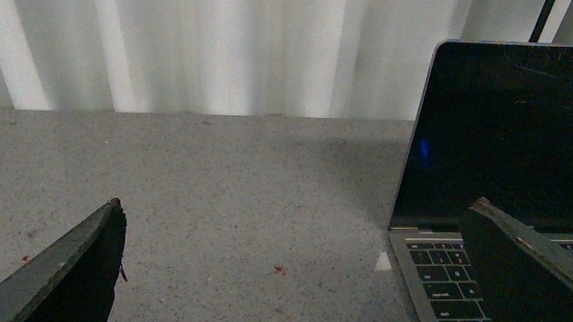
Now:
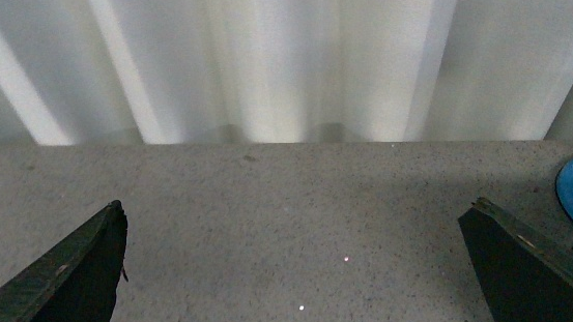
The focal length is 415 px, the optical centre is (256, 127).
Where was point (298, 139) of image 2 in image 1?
[247, 109]
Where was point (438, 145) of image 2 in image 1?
[355, 121]
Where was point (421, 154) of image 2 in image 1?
[341, 126]
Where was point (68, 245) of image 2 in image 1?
on the gripper
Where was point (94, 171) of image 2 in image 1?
[72, 129]
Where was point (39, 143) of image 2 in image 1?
[19, 106]
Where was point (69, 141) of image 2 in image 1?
[49, 106]
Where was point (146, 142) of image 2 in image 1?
[118, 109]
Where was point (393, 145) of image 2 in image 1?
[320, 119]
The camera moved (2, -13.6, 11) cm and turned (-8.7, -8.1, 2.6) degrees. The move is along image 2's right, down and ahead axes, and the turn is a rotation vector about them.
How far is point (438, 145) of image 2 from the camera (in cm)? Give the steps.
Same point in image 1: (355, 121)
Lens distortion: small
Without the rotation = (355, 121) rotated by (8.7, 8.1, -2.6) degrees = (420, 49)
Parallax in y = 49 - 145 = -96 px
Pixels from centre = 49 - 127 = -78 px
Depth = (focal length * move down - pixels from centre * move ahead) / parallax = (415 * (-13.6) - (-78) * 11) / (-96) = (-5644 - (-858)) / (-96) = -4786 / (-96) = 49.9 cm
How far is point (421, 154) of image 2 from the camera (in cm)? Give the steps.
Same point in image 1: (341, 126)
Lens distortion: small
Without the rotation = (341, 126) rotated by (8.7, 8.1, -2.6) degrees = (404, 56)
Parallax in y = 56 - 154 = -98 px
Pixels from centre = 56 - 127 = -71 px
Depth = (focal length * move down - pixels from centre * move ahead) / parallax = (415 * (-13.6) - (-71) * 11) / (-98) = (-5644 - (-781)) / (-98) = -4863 / (-98) = 49.6 cm
